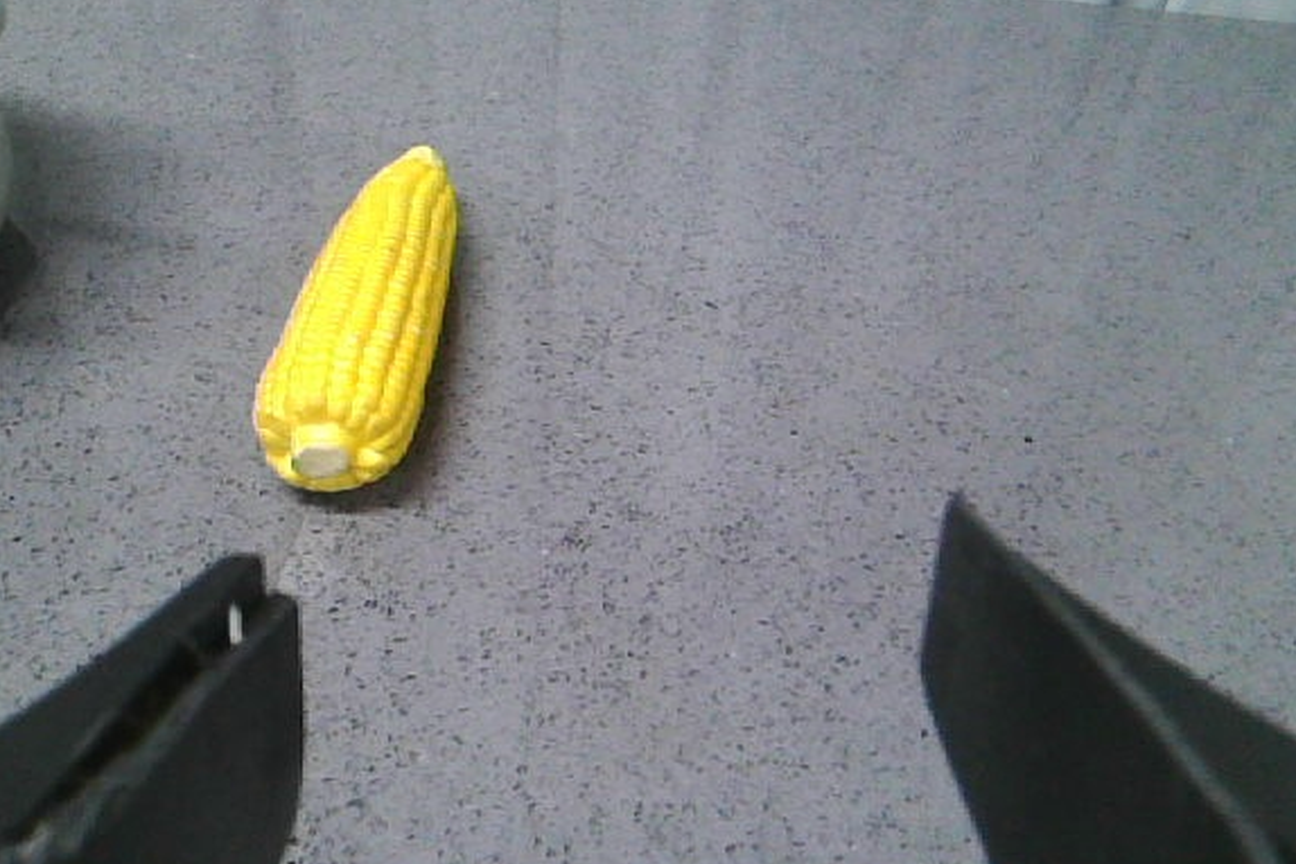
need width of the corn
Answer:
4.8 cm
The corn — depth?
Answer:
32.8 cm
